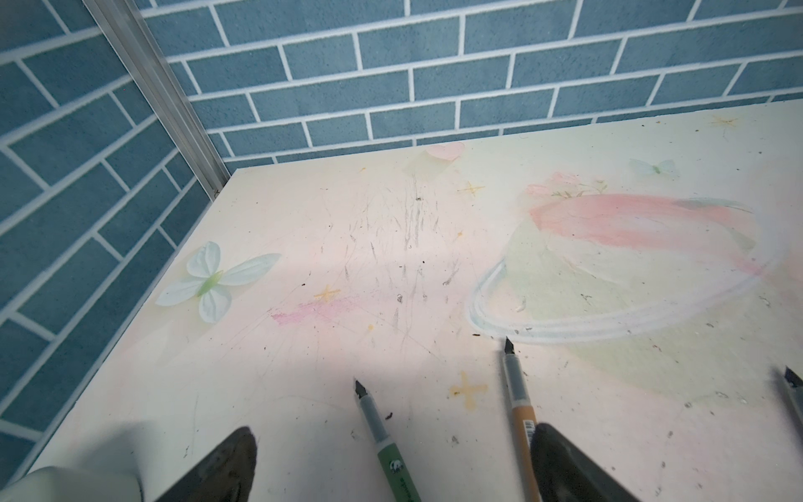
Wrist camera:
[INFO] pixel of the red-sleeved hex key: no red-sleeved hex key visible
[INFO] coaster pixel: not visible
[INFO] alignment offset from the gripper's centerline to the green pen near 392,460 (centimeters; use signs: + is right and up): [+0.2, -6.6]
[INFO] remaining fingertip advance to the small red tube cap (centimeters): not in frame
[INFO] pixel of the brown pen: 519,413
